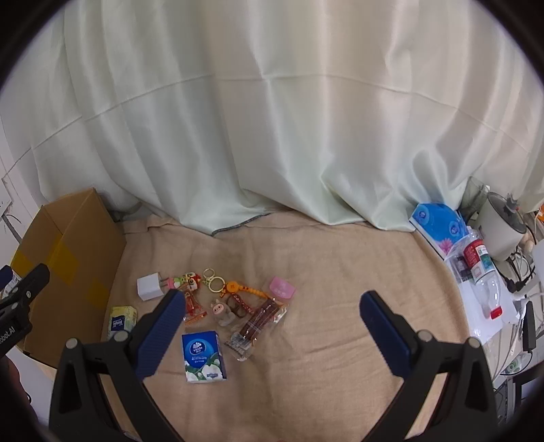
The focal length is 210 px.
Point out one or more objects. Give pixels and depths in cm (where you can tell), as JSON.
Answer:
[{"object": "plastic bottle", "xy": [483, 275]}, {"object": "white appliance", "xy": [500, 227]}, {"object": "blue tissue pack", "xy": [203, 356], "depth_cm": 23.6}, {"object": "blue tissue package", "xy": [439, 224], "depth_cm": 33.2}, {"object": "snack stick packet", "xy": [258, 321], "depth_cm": 28.3}, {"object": "pink tag", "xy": [282, 288], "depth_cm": 31.2}]

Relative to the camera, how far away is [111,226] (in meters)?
0.351

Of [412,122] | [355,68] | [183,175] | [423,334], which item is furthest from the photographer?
[183,175]

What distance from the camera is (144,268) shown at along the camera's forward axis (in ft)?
1.174

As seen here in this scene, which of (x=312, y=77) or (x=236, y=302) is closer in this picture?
(x=312, y=77)

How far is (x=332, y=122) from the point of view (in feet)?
0.957

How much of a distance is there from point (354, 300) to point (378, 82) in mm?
334

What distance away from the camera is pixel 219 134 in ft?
1.099

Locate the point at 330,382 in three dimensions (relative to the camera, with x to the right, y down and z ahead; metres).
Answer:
(0.078, 0.206, 0.221)

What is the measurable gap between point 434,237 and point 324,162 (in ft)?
0.923

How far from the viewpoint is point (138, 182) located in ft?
1.112

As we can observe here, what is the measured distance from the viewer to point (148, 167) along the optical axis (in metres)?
0.330

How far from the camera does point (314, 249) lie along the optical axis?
377mm

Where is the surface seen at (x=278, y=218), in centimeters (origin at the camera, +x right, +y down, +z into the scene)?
(1.2, -2.6, 42.9)

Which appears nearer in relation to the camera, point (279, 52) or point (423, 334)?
point (423, 334)

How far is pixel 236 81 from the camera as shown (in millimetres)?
208

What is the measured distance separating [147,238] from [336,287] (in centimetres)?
41.0

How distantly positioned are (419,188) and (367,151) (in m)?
0.205
